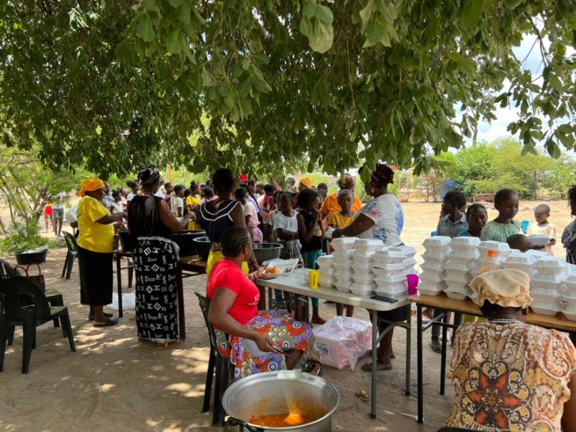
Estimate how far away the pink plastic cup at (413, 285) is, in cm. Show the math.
Opposite edges: (412, 273), (412, 295)
Actual span ≈ 16.3 cm
Apparent span = 295 - 273 = 22 px
Focal length ≈ 420 px
Distance from the camera = focal length · actual span / apparent span = 420 · 16.3 / 22 = 311.2 cm
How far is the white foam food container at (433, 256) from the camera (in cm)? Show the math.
Opposite edges: (421, 255), (446, 257)
Actual span ≈ 18.2 cm
Apparent span = √((446 - 421)² + (257 - 255)²) = 25 px
Distance from the camera = focal length · actual span / apparent span = 420 · 18.2 / 25 = 305.8 cm
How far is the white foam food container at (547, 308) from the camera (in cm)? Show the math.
Opposite edges: (530, 307), (560, 309)
Actual span ≈ 18.1 cm
Apparent span = √((560 - 530)² + (309 - 307)²) = 30 px
Distance from the camera = focal length · actual span / apparent span = 420 · 18.1 / 30 = 253.4 cm
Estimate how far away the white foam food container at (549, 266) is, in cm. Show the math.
Opposite edges: (533, 265), (565, 266)
Actual span ≈ 19.9 cm
Apparent span = √((565 - 533)² + (266 - 265)²) = 32 px
Distance from the camera = focal length · actual span / apparent span = 420 · 19.9 / 32 = 261.2 cm
